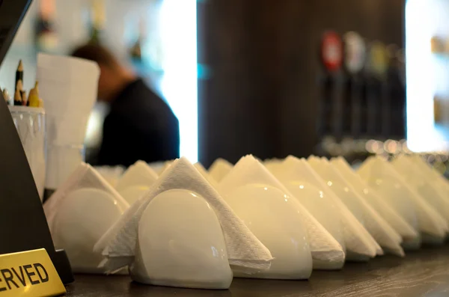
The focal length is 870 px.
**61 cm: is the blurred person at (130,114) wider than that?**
No.

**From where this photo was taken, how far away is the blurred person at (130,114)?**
4250 mm.

